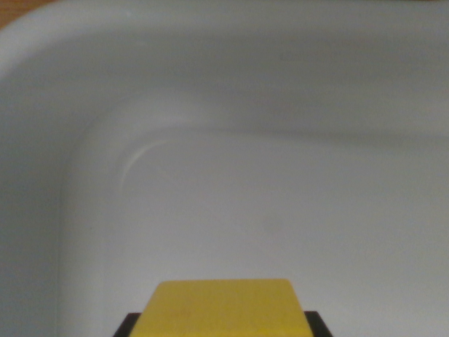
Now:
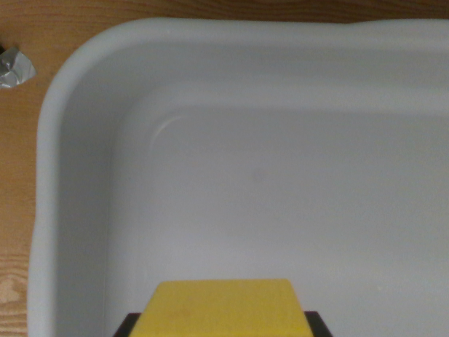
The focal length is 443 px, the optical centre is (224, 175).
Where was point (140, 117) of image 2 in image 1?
[104, 143]
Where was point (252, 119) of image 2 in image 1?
[264, 145]
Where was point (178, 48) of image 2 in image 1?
[149, 42]
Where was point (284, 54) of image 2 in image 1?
[321, 51]
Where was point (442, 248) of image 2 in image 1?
out of view
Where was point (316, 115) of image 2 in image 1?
[355, 139]
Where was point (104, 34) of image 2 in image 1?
[23, 19]
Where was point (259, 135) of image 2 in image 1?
[274, 167]
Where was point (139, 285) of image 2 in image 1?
out of view
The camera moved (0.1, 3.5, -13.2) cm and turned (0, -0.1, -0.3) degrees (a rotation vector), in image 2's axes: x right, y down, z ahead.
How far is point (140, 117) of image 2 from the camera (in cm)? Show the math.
Match in image 1: (104, 143)
Lens distortion: small
With the camera's turn undone = (104, 143) rotated by (0, 0.1, 0.3) degrees = (105, 142)
Disparity in x = 105 - 140 = -35 px
Pixels from centre = 105 - 224 = -119 px
Depth = (focal length * move right - pixels from centre * move ahead) / disparity = (443 * 0.1 - (-119) * (-13.2)) / (-35) = (44.3 - 1570.8) / (-35) = -1526.5 / (-35) = 43.6 cm
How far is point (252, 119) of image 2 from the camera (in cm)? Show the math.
Match in image 1: (264, 145)
Lens distortion: small
With the camera's turn undone = (264, 145) rotated by (0, 0.1, 0.3) degrees = (265, 145)
Disparity in y = 145 - 119 = 26 px
Pixels from centre = 145 - 175 = -30 px
Depth = (focal length * move down - pixels from centre * move ahead) / disparity = (443 * 3.5 - (-30) * (-13.2)) / 26 = (1550.5 - 396) / 26 = 1154.5 / 26 = 44.4 cm
